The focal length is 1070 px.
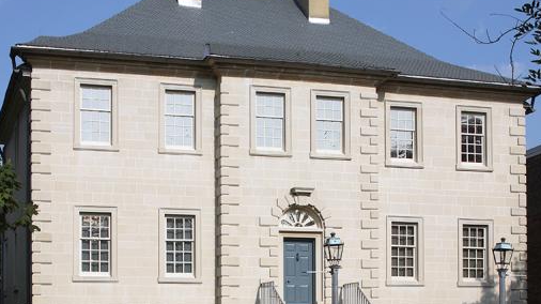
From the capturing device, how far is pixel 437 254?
32.6 meters

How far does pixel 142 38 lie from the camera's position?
31489mm

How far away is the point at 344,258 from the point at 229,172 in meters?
4.24

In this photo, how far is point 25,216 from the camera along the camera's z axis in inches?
929

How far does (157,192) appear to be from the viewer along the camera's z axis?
99.3ft

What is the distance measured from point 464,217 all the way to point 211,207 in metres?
8.02

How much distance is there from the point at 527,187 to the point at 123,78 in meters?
19.2

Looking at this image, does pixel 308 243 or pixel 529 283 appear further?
pixel 529 283

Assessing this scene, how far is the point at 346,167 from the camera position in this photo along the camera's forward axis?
31566 millimetres

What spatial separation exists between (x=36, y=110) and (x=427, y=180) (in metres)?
11.9

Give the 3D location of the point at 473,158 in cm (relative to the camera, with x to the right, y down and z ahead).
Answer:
(635, 22, 3373)

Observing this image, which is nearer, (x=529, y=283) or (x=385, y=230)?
(x=385, y=230)

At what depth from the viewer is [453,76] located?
33361mm

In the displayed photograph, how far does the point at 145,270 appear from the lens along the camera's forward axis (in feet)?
98.0

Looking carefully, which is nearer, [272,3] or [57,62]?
[57,62]

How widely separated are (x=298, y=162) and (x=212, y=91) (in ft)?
10.6

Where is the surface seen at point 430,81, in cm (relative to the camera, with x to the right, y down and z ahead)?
(488, -214, 3288)

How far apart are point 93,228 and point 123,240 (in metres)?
0.89

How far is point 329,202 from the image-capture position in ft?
103

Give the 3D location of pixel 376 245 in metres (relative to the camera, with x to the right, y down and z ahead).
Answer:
(3.13, 2.76, 31.58)

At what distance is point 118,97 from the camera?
99.0 ft
